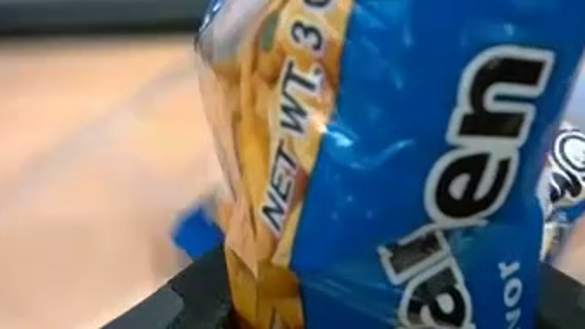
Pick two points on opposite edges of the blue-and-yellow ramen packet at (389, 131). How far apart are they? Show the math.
Real size ~ 4.1 cm
Opposite edges: (213, 131), (556, 131)
Size in the image = 556 - 213 = 343 px
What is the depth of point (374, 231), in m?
0.059
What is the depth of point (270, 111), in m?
0.063
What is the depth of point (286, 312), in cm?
6.4
